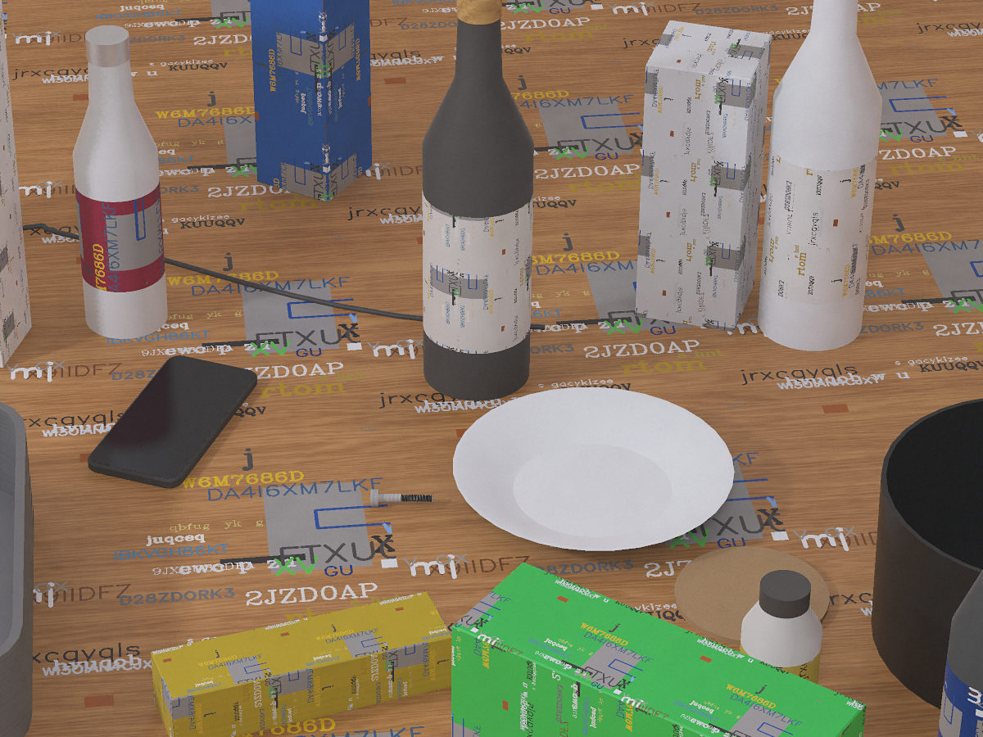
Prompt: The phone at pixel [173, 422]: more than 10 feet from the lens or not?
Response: No

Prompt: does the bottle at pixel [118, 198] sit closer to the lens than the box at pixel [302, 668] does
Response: No

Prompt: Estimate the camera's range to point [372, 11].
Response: I'd estimate 8.5 feet.

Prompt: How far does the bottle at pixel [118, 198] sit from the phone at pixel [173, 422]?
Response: Close to 0.5 feet.

